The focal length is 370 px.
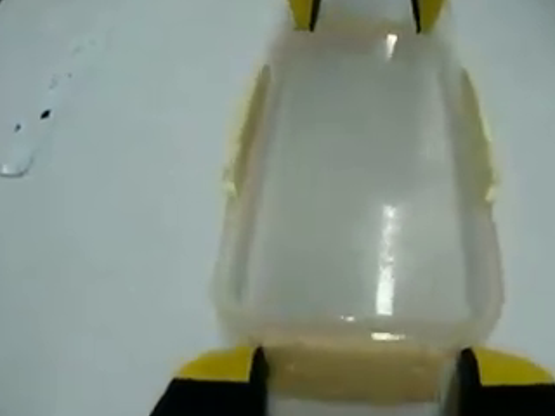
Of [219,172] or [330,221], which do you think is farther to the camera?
[219,172]

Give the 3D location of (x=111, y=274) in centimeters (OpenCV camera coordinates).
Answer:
(-8.3, 3.3, 16.6)

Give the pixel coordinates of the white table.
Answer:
(42, 271)

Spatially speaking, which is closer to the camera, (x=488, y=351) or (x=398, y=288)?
(x=488, y=351)

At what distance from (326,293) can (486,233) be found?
0.07 meters

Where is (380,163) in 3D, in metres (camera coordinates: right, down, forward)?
(0.046, -0.020, 0.160)

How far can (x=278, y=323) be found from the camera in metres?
0.13

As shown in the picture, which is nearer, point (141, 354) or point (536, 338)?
point (536, 338)

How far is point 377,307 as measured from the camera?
0.13m

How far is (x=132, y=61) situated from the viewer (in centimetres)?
25.3

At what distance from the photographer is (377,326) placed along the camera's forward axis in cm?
12.0

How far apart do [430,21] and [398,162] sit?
100 millimetres

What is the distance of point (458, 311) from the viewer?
123mm

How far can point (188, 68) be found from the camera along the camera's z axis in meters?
0.23

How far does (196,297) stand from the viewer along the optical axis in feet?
0.50

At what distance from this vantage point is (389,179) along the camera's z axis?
0.509ft

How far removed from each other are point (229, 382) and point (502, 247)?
11.8cm

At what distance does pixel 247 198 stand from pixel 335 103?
67 mm
